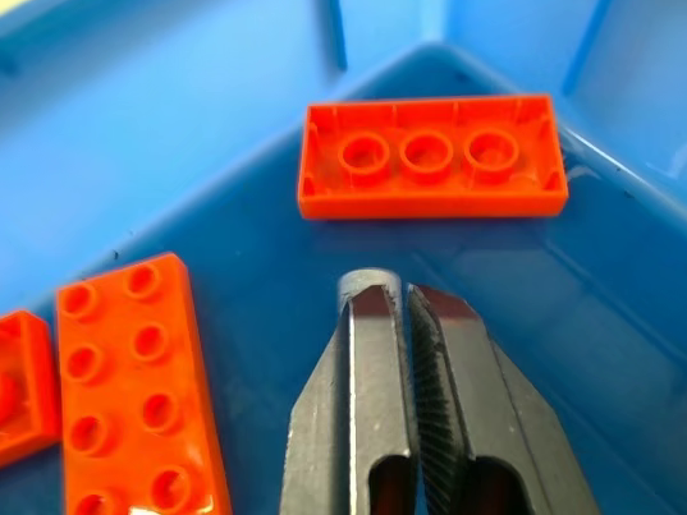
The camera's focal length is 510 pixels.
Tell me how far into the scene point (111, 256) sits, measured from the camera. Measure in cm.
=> 12.8 centimetres.
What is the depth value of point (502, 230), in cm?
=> 12.5 centimetres.
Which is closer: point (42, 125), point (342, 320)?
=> Point (342, 320).
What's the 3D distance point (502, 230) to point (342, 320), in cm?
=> 6.3 centimetres.
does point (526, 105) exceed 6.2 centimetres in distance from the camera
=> Yes.
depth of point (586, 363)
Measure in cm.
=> 11.0 centimetres.
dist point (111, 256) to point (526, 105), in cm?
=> 11.3 centimetres.
